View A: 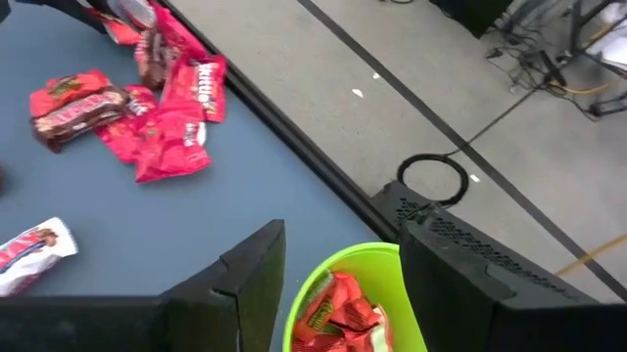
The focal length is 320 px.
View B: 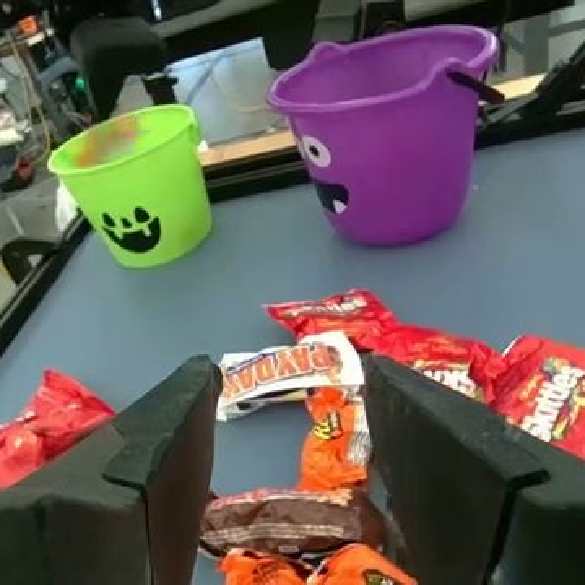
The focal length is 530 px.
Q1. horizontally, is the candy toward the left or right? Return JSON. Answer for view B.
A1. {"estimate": "right"}

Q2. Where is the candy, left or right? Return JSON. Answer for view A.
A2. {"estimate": "left"}

